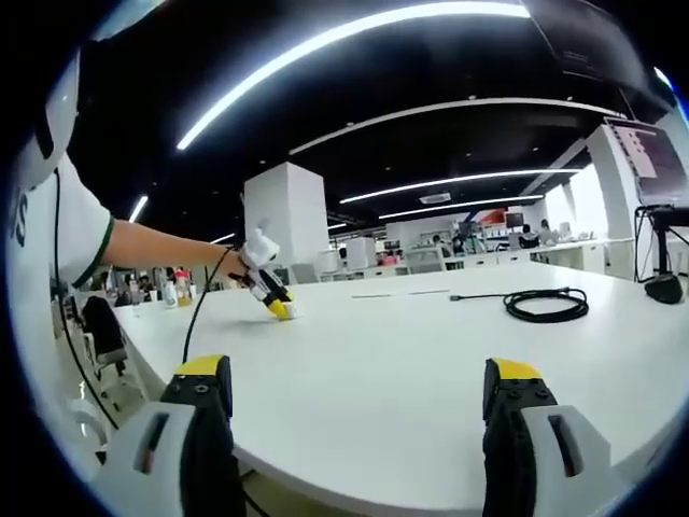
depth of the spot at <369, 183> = 484.7 cm
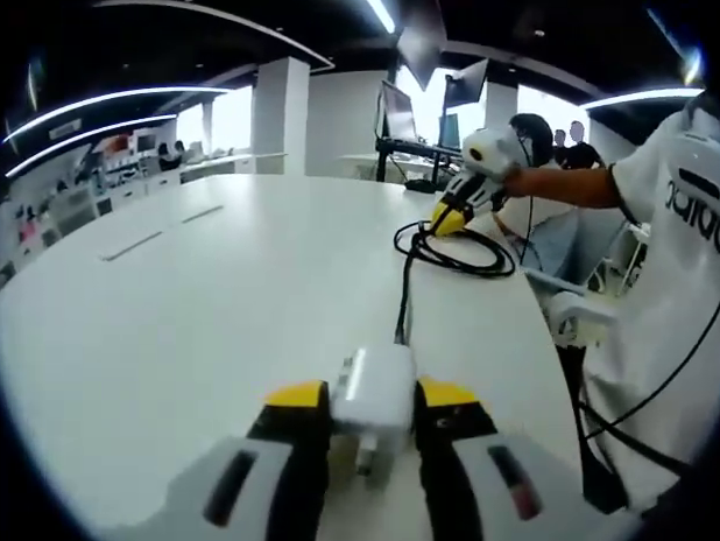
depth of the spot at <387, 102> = 72.5 cm
